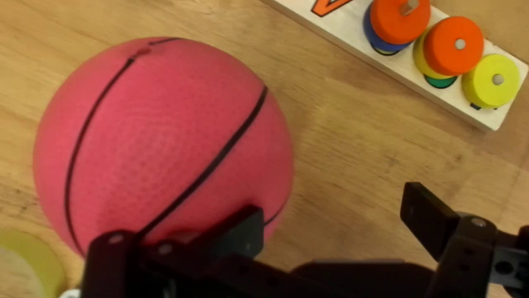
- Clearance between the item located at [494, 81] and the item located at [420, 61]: 1.0cm
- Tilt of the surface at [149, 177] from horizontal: 7°
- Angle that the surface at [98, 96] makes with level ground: 25°
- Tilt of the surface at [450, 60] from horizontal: 3°
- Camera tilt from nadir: 5°
